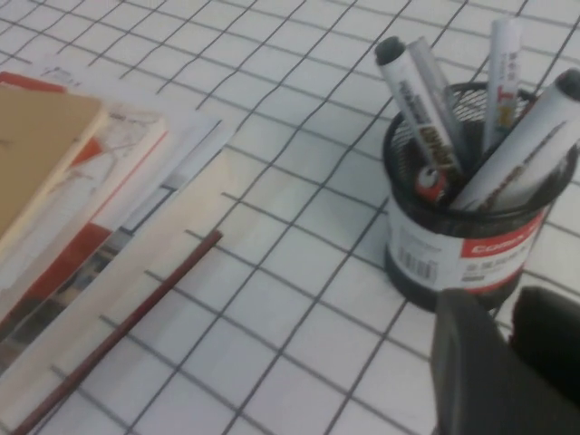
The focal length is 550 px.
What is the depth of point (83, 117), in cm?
38.6
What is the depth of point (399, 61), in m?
0.263
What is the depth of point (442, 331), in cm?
10.3
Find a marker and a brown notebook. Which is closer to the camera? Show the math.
Marker: pixel (542, 138), depth: about 24.2 cm
Brown notebook: pixel (47, 127), depth: about 38.5 cm
Compare the depths: 24.2 < 38.5
Answer: marker
